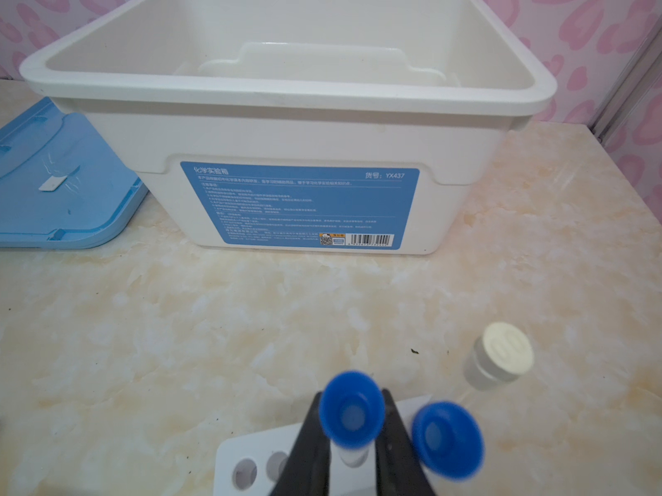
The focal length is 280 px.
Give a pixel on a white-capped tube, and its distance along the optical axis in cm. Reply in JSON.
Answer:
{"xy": [501, 358], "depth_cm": 7.8}

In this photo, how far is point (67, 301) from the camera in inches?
11.13

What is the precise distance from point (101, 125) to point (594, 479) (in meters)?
0.41

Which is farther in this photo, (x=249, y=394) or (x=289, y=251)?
(x=289, y=251)

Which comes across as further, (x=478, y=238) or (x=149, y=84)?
(x=478, y=238)

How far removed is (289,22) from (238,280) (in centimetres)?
27.6

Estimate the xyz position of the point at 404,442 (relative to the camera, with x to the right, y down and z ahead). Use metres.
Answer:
(0.018, 0.046, 0.068)

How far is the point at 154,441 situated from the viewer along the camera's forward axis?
211mm

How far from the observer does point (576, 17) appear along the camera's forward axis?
383 mm

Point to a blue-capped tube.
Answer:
[352, 419]

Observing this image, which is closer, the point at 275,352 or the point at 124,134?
the point at 124,134

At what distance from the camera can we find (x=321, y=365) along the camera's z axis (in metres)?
0.24

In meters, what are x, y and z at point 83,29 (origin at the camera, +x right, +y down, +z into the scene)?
(-0.177, -0.148, 0.213)

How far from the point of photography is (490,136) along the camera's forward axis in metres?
0.17

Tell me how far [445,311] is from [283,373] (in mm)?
158

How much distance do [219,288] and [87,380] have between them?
11.6 cm

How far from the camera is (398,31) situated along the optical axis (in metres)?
0.31

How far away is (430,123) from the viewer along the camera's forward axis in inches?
6.62

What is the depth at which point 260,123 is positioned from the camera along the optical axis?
177 millimetres
